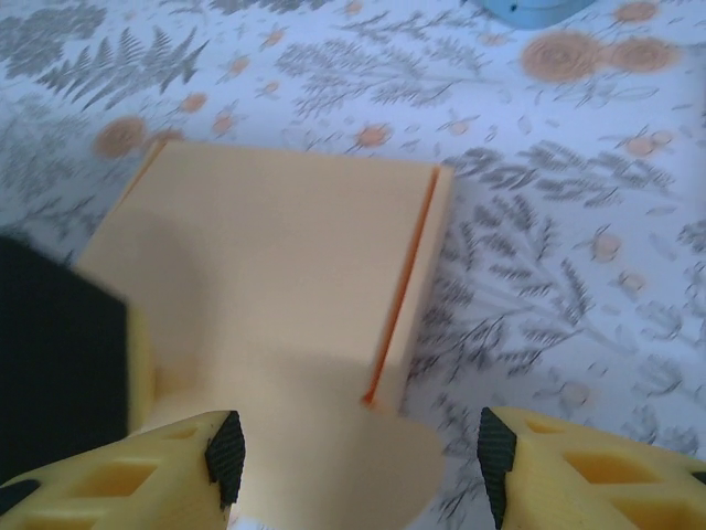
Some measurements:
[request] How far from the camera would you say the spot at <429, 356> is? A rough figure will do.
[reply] 0.18m.
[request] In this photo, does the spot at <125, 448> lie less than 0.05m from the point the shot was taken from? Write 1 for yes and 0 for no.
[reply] 0
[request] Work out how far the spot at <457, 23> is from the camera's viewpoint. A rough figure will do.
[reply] 0.28m.
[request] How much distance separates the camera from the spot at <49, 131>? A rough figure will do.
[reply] 0.32m.
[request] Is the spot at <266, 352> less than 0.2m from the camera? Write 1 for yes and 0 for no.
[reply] 1
